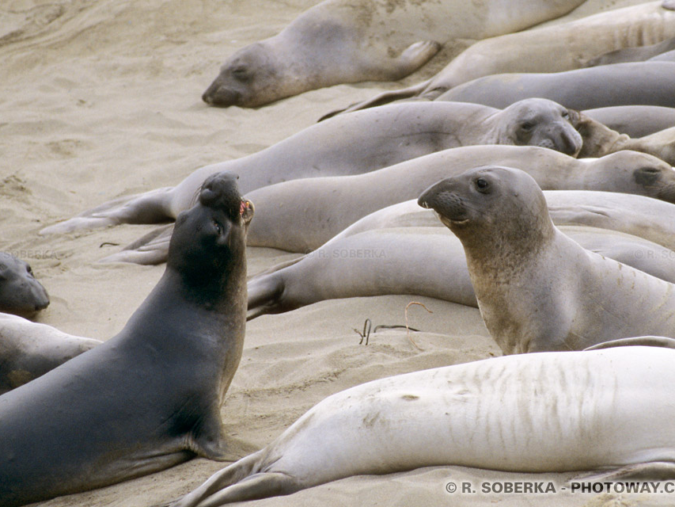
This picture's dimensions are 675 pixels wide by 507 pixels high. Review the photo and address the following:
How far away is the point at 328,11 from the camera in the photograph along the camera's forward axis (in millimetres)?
17094

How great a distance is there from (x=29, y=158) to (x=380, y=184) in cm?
527

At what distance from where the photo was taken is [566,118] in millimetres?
10760

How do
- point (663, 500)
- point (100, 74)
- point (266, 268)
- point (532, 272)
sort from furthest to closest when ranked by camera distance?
point (100, 74) > point (266, 268) > point (532, 272) > point (663, 500)

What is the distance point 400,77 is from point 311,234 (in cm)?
621

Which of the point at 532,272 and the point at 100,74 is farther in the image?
the point at 100,74

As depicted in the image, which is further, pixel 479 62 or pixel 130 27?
pixel 130 27

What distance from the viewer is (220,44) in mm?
18958

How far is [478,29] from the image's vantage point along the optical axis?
16.5 metres

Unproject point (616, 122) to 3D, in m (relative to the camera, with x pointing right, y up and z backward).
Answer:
(1.66, 0.78, -11.42)

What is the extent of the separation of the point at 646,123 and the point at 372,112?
1.77 metres

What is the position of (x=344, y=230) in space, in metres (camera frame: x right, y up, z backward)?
(0.04, 0.12, -9.73)

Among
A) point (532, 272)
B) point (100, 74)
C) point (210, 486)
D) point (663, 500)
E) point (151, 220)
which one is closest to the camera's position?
point (663, 500)

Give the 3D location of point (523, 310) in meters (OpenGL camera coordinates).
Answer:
(0.63, -0.20, -6.56)

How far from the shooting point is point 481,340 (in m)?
7.31

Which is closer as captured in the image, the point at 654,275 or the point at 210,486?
the point at 210,486

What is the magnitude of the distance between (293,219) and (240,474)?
16.7 feet

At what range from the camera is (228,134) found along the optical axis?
14.9 metres

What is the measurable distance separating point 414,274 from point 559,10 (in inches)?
347

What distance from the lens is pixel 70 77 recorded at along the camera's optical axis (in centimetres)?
1809

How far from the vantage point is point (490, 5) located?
651 inches

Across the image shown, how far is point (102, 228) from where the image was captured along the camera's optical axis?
39.7 ft

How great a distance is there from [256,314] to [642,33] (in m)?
6.96
